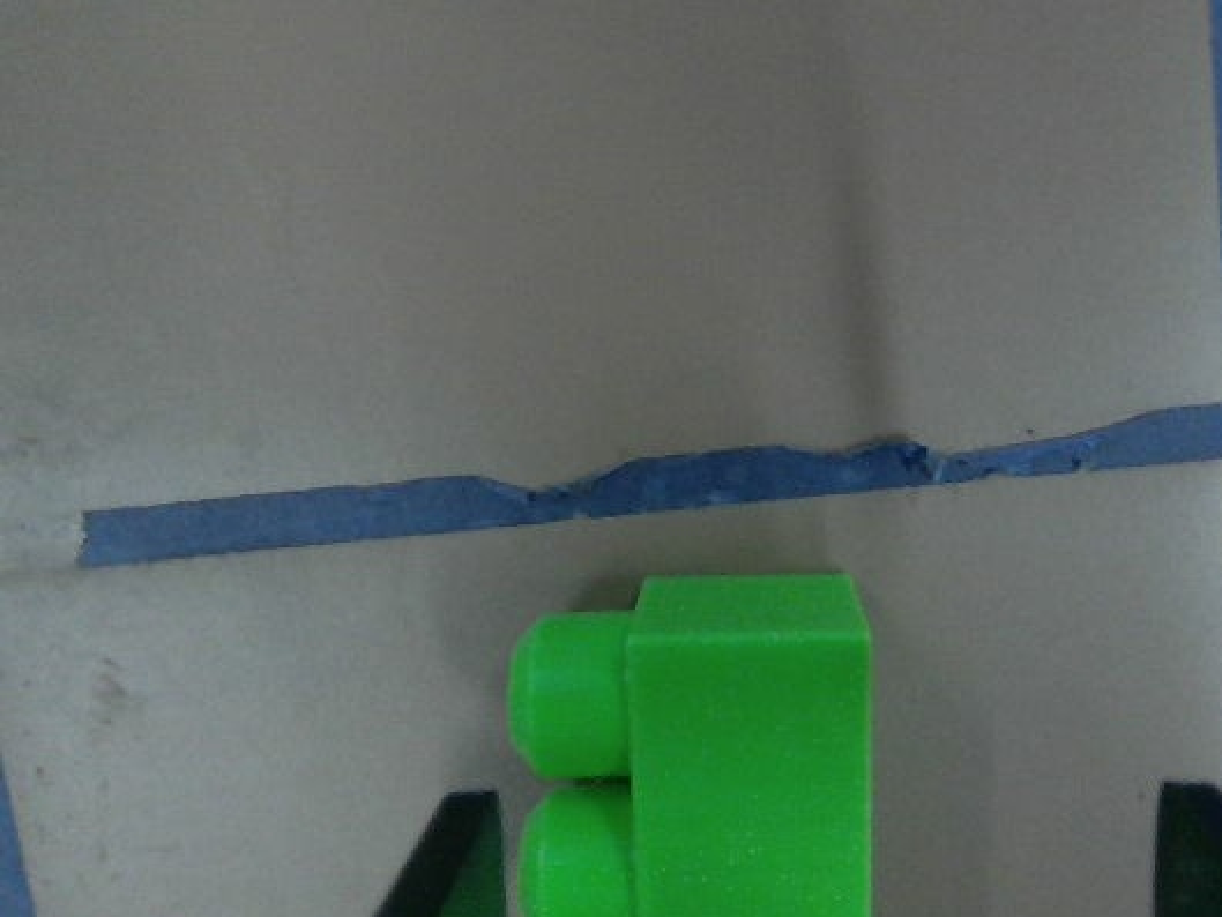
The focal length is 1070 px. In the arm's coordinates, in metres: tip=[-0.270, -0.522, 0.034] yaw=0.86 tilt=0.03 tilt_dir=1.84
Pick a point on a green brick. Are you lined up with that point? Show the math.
Green brick: at (733, 772)
Where the gripper would land: (819, 791)
Offset right in the picture: about -0.013 m
Offset up in the picture: about 0.003 m
Picture right, in the arm's axes = (cos(yaw), sin(yaw)) = (cos(0.86), sin(0.86)) = (0.652, 0.758)
Picture up, in the arm's axes = (-sin(yaw), cos(yaw)) = (-0.758, 0.652)
Move = offset right * picture right + offset up * picture up = -0.013 * (0.652, 0.758) + 0.003 * (-0.758, 0.652) = (-0.011, -0.008) m
Goal = tip + move = (-0.270, -0.522) + (-0.011, -0.008) = (-0.281, -0.530) m
Distance to move = sqrt((-0.011)^2 + (-0.008)^2) = 0.014 m
Lined up (within 0.02 m)? 0.014 < 0.02, so yes
